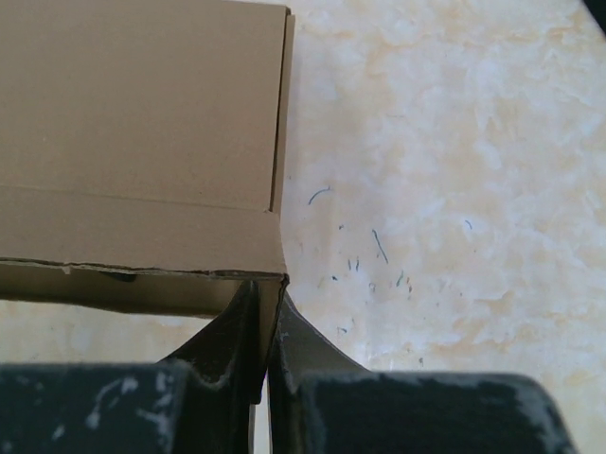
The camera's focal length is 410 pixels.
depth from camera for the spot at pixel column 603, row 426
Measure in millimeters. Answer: 272 millimeters
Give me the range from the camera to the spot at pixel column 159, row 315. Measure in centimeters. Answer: 25.8 centimeters
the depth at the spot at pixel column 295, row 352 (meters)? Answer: 0.082 meters
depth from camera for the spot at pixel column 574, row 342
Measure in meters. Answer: 0.284 meters
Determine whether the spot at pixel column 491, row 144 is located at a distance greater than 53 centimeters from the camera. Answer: no
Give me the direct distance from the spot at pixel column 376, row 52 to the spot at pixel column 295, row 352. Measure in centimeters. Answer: 29.5 centimeters
